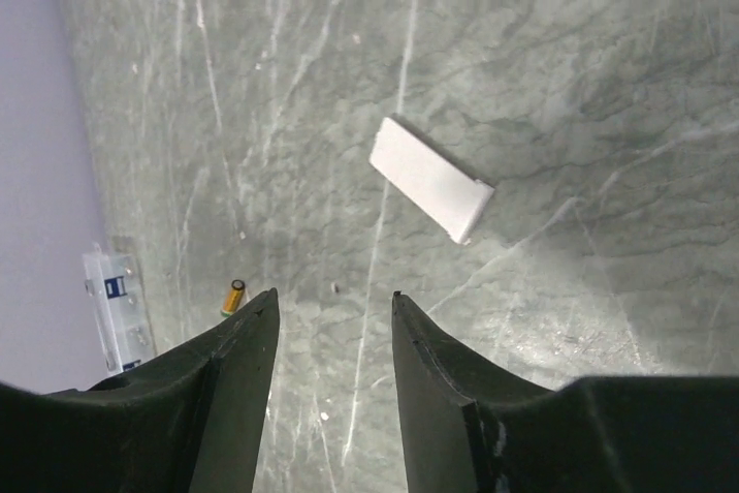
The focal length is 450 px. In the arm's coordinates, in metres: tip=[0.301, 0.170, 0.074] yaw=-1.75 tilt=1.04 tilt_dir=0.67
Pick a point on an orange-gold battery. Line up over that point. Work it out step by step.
Orange-gold battery: pixel (237, 286)
Spot straight below the gripper: (457, 266)
Offset right in the picture ≈ -0.203 m
Offset up in the picture ≈ -0.065 m
Picture right, in the arm's axes = (cos(yaw), sin(yaw)) = (cos(-1.75), sin(-1.75)) = (-0.178, -0.984)
Picture up, in the arm's axes = (-sin(yaw), cos(yaw)) = (0.984, -0.178)
Move = offset right * picture right + offset up * picture up = -0.203 * (-0.178, -0.984) + (-0.065) * (0.984, -0.178) = (-0.028, 0.211) m
Target = tip + move = (0.301, 0.170) + (-0.028, 0.211) = (0.273, 0.381) m
Length of the move = sqrt((-0.028)^2 + 0.211^2) = 0.213 m
Lined up before moving (within 0.02 m)? 0.213 >= 0.02, so no
